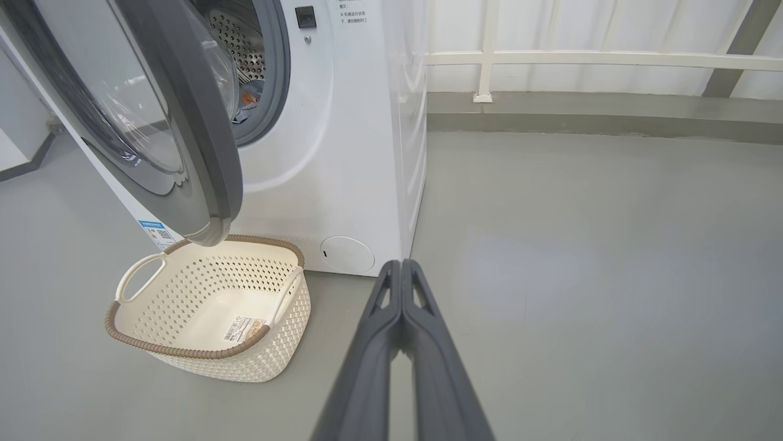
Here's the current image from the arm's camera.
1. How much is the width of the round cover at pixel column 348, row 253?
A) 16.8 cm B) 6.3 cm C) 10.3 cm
C) 10.3 cm
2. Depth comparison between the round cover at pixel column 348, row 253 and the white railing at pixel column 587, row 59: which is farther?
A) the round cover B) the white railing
B) the white railing
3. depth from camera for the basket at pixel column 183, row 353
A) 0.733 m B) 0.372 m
B) 0.372 m
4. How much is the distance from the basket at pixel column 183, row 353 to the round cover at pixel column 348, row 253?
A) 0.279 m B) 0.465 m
A) 0.279 m
